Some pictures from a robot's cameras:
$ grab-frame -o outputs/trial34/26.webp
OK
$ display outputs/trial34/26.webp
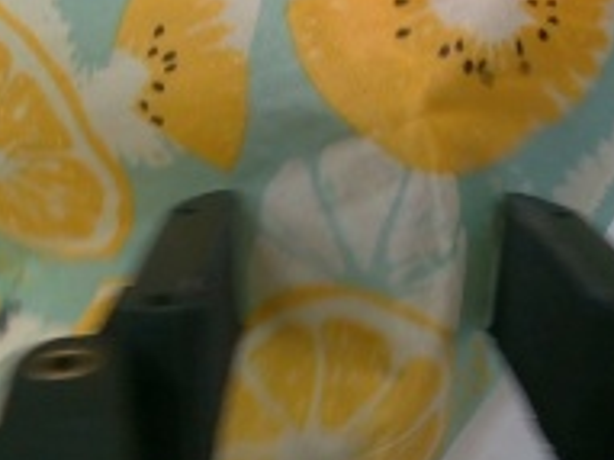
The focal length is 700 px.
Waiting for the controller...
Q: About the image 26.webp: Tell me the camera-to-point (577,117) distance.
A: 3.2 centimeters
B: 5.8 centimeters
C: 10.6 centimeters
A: C
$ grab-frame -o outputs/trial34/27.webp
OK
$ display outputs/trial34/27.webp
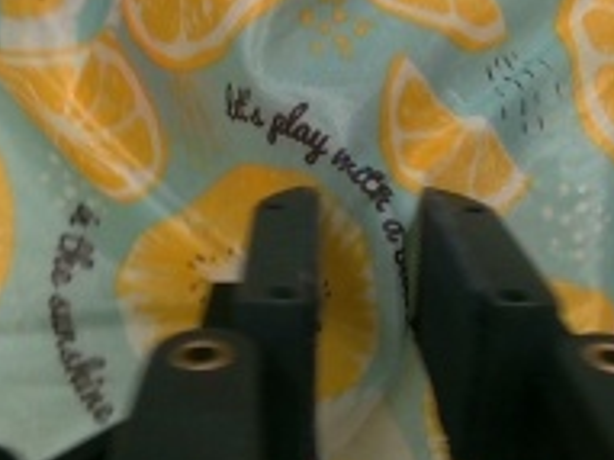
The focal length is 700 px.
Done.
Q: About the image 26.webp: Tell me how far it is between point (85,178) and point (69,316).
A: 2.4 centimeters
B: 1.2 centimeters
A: A
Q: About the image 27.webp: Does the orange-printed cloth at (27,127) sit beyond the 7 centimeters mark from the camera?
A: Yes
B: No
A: A
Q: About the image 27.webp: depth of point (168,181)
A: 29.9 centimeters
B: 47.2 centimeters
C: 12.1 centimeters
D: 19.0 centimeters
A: C
